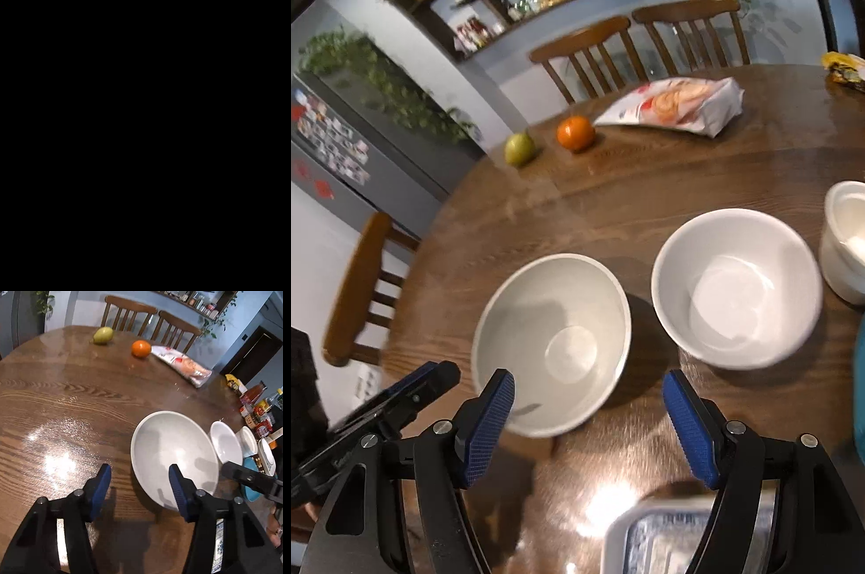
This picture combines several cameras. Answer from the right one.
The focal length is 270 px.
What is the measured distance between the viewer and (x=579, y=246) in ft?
0.99

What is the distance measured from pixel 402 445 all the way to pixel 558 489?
6.83 inches

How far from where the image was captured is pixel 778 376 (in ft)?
0.48

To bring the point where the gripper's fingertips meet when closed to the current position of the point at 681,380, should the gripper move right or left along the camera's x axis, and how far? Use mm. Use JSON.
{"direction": "right", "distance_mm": 35}

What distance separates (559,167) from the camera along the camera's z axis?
408mm

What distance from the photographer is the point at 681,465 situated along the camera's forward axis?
0.502 feet

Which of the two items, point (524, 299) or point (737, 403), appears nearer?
point (737, 403)

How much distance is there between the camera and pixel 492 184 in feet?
1.68

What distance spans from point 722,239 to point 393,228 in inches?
31.07

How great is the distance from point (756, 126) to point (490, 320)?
40.0cm

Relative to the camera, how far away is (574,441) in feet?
0.66

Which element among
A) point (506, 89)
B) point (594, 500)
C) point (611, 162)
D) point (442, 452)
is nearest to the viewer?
point (442, 452)

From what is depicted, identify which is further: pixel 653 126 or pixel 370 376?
pixel 370 376

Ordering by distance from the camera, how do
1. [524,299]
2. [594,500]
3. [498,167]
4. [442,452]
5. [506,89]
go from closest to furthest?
1. [442,452]
2. [594,500]
3. [524,299]
4. [498,167]
5. [506,89]

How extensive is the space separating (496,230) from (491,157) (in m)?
0.32

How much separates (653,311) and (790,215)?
6.51 inches

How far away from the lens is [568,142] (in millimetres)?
381

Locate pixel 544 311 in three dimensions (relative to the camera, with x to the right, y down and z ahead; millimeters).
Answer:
(-30, 23, 246)

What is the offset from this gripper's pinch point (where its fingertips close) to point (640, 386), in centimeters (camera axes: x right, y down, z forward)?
(4.2, 3.3, 7.1)

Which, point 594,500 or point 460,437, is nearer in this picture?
point 460,437

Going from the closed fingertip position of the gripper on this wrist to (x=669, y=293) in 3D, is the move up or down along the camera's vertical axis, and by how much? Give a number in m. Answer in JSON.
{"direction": "up", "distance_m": 0.040}

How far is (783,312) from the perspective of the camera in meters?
0.16

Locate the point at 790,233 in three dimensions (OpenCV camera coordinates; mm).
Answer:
(145, -39, 143)

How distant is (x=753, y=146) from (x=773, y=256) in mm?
180

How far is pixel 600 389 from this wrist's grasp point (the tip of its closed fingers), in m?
0.06

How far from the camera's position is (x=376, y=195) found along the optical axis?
1090mm

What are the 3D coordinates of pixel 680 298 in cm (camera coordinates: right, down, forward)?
(7.5, 0.8, 19.0)
